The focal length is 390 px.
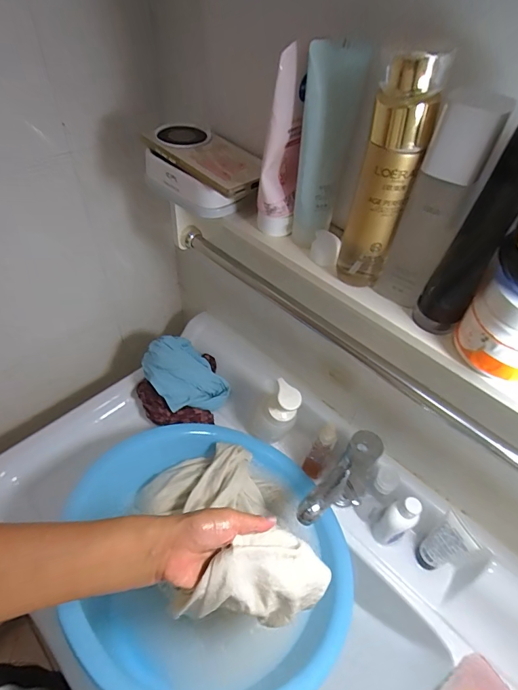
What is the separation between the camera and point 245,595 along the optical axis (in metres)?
0.38

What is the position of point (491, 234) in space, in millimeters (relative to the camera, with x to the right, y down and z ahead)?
(158, -75, 266)

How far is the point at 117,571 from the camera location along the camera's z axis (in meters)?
0.34

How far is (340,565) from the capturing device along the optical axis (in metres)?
0.54

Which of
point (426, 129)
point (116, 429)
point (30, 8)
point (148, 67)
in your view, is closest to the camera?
point (426, 129)

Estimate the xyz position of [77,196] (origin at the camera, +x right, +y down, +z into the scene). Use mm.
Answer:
(-276, -226, 596)

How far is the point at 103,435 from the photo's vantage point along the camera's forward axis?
0.68 meters

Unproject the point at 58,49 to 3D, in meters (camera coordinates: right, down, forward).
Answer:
(-0.189, -0.279, 0.370)

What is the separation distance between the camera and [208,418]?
2.205ft

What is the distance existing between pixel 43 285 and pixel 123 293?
14.3 centimetres

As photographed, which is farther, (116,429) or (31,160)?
(116,429)

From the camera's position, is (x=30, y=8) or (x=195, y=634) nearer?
(x=30, y=8)

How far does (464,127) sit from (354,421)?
1.513 feet

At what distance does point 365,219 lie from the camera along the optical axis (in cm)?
32.3

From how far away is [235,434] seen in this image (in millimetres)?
667

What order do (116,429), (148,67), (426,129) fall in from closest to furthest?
(426,129) < (148,67) < (116,429)

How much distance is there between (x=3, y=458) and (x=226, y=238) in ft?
1.57

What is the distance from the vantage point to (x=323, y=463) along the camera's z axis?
63.9cm

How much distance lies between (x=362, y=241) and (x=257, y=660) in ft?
1.67

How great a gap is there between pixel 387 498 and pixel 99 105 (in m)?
0.64

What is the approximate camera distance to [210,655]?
483mm

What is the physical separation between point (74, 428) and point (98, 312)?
23.8cm

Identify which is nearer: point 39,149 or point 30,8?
point 30,8
